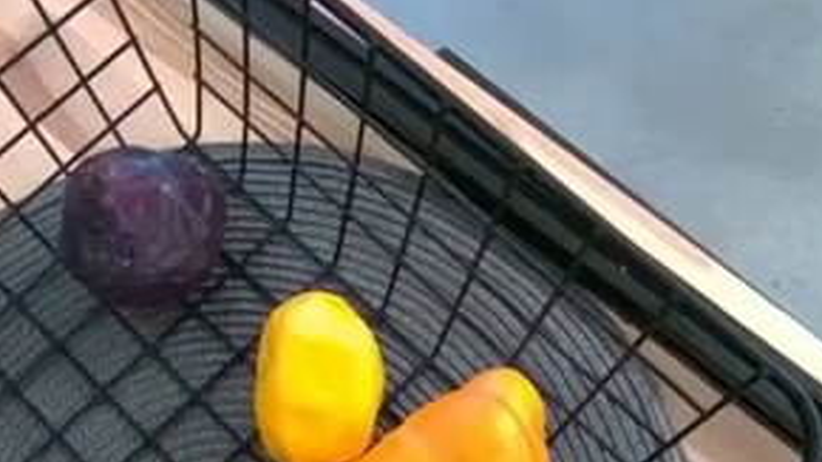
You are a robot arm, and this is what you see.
**Can you measure the purple plum located at (145, 222) to the small lemon located at (318, 384)? Measure in mm. Roughly is fine. Just the number.**
90

**Let me know whether the purple plum exceeds 30 millimeters in width. Reply YES or NO.**
YES.

